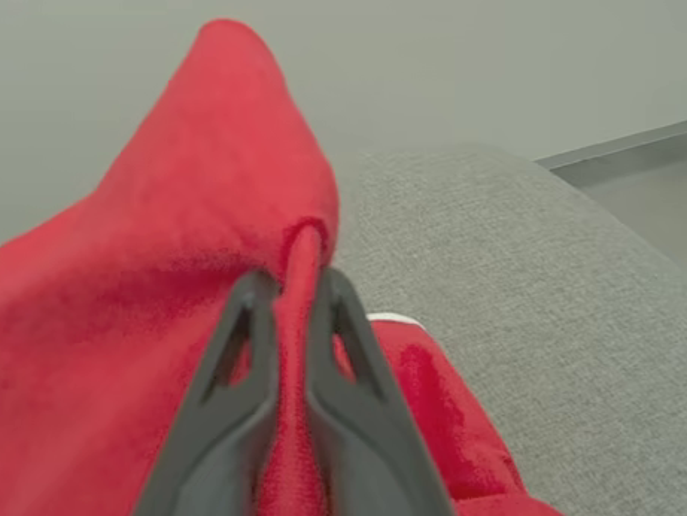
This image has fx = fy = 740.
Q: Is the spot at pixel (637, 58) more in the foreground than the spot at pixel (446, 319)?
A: nope
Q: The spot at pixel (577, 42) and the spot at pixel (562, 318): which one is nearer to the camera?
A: the spot at pixel (562, 318)
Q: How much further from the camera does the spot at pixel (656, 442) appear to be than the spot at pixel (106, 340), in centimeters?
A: 14.9 centimetres
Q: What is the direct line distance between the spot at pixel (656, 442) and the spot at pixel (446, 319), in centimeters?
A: 9.5 centimetres
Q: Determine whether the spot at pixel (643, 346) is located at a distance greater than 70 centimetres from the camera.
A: nope
